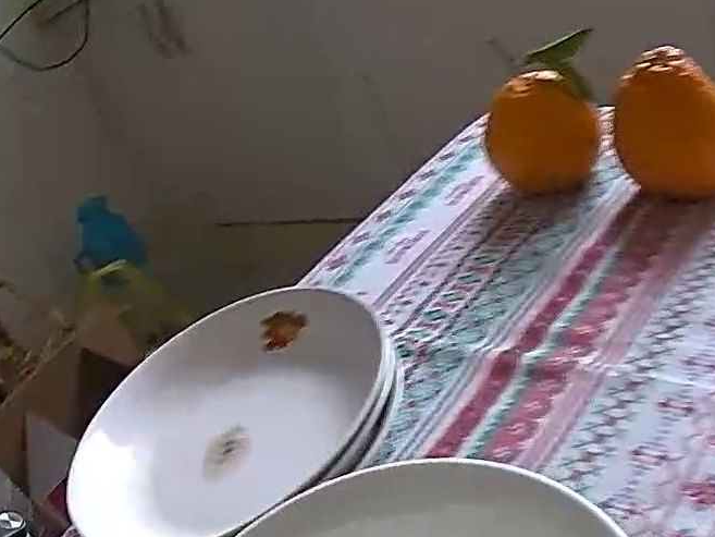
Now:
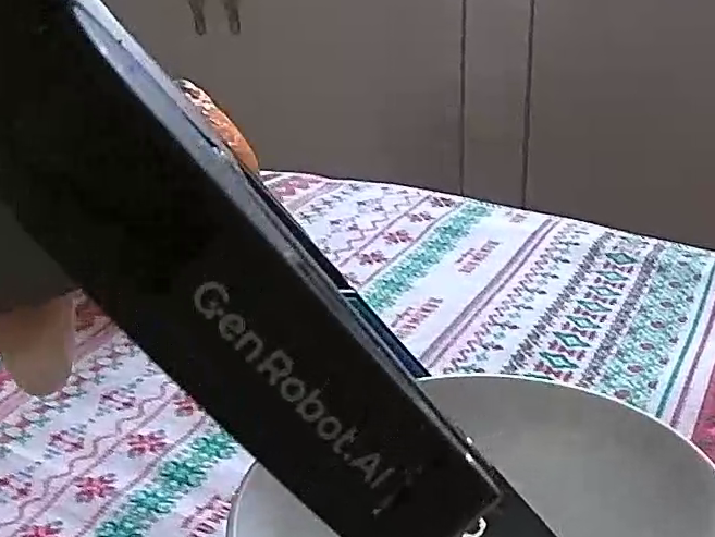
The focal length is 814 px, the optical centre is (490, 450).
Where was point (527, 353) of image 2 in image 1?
out of view
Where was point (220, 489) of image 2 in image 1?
out of view
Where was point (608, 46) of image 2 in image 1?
out of view
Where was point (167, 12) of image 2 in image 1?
out of view
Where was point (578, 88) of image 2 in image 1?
out of view
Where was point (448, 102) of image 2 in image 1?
out of view
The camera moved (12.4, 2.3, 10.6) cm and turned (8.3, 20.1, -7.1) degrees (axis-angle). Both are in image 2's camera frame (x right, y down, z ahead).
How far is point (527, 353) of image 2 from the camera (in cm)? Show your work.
Same point in image 1: out of view, so can't triangulate
Depth by eye: about 32.9 cm
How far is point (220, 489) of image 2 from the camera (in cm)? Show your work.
Same point in image 1: out of view, so can't triangulate
Depth by eye: about 25.7 cm
